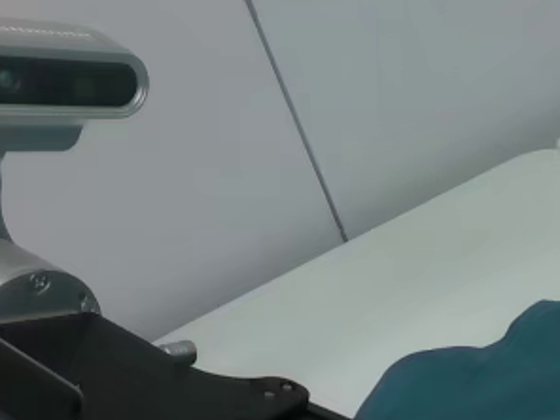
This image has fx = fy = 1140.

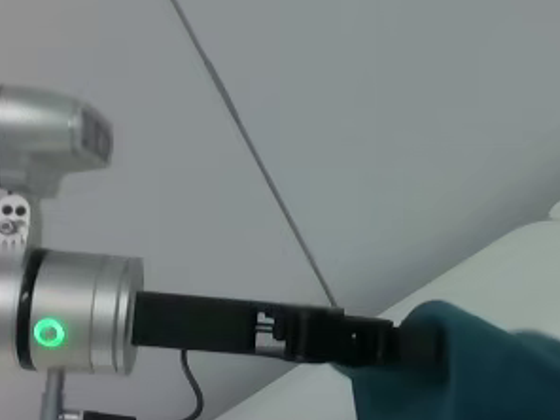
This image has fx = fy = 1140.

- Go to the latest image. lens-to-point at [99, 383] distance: 85.1 cm
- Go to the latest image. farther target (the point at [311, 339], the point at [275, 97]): The point at [275, 97]
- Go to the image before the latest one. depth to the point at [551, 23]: 93.1 cm
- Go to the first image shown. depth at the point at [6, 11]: 80.7 cm
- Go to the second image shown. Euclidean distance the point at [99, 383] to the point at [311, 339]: 34.5 cm
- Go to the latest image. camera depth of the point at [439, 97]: 91.2 cm
